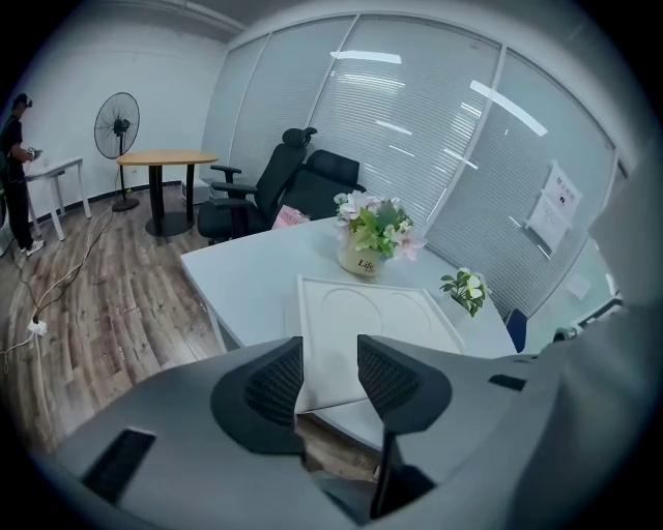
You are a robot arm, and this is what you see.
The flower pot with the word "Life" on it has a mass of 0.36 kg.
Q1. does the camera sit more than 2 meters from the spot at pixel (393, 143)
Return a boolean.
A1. False

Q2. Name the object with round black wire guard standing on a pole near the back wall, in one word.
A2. Fan

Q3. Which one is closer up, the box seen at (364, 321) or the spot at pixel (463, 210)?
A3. The box seen at (364, 321).

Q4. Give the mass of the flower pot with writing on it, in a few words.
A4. 0.36 kg

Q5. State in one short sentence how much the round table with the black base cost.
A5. I can't tell the table's price from the photo.

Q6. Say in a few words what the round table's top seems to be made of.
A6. Wood or wood laminate

